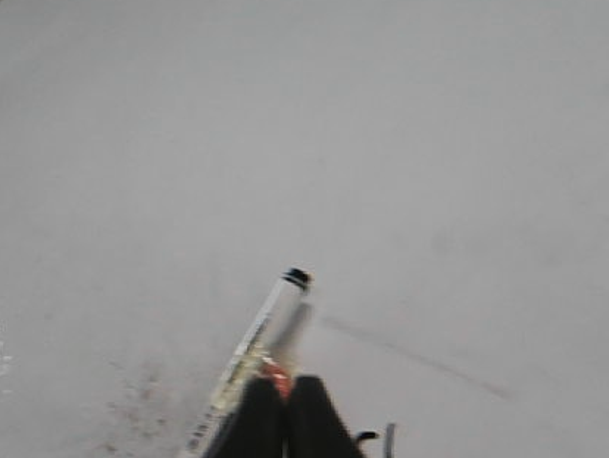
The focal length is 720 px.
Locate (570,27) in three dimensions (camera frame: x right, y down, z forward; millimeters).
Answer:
(147, -112, 407)

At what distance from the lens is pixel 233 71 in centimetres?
55.5

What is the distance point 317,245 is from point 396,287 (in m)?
0.063

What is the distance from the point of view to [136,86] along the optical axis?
62.1 centimetres

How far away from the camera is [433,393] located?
33.2 cm

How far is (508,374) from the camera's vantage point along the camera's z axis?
319 millimetres

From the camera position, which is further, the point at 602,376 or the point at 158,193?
the point at 158,193

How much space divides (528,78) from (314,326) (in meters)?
0.180

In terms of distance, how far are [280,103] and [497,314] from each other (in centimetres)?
23.6

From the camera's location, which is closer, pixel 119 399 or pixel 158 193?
pixel 119 399

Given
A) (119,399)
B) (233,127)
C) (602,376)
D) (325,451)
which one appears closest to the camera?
(325,451)

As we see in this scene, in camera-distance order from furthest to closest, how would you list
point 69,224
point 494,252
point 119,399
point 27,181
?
point 27,181 → point 69,224 → point 119,399 → point 494,252

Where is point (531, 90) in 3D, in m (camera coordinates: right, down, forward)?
(0.123, -0.075, 0.397)

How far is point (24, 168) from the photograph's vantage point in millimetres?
645

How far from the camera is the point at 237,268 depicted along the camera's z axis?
17.30 inches

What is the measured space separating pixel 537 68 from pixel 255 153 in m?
0.187

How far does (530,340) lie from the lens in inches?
12.70

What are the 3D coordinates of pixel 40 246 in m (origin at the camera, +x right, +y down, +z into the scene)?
(-0.208, 0.014, 0.562)

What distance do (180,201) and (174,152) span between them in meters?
0.052

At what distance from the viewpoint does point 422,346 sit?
1.139 feet

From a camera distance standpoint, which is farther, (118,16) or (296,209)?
(118,16)

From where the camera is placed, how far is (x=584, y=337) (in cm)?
31.1

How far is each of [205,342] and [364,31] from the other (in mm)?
238
